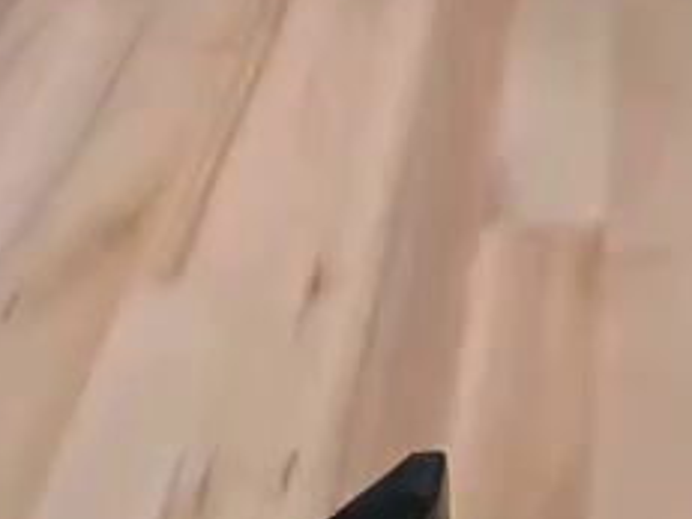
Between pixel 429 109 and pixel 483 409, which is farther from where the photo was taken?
pixel 429 109

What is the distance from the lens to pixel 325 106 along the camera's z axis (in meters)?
0.43

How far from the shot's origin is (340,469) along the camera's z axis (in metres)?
0.31

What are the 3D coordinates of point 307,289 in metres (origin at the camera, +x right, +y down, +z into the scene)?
(-0.013, 0.011, 0.361)

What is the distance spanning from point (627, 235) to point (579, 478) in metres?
0.10

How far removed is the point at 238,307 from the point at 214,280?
0.02 m

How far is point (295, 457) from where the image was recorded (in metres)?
0.31

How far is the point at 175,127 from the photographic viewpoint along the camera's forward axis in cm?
44.4

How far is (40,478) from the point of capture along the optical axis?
1.090ft

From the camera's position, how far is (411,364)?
32.7 cm

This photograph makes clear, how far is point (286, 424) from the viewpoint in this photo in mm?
323

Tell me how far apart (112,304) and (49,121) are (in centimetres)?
12.8

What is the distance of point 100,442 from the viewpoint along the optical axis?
1.102 feet

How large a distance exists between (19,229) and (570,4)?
10.16 inches

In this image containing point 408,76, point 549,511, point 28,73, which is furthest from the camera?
point 28,73

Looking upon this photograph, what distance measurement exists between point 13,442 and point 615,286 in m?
0.21

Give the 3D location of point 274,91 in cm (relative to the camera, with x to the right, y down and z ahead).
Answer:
(-3.0, -7.4, 44.6)

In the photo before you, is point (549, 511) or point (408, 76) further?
point (408, 76)

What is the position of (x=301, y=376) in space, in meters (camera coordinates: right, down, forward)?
(-0.014, 0.040, 0.335)

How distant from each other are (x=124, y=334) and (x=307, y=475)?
3.90 inches

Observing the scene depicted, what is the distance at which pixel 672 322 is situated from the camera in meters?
0.31

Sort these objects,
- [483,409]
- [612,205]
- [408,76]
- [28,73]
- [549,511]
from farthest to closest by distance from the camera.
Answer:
[28,73] → [408,76] → [612,205] → [483,409] → [549,511]

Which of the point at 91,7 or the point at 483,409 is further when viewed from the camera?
the point at 91,7
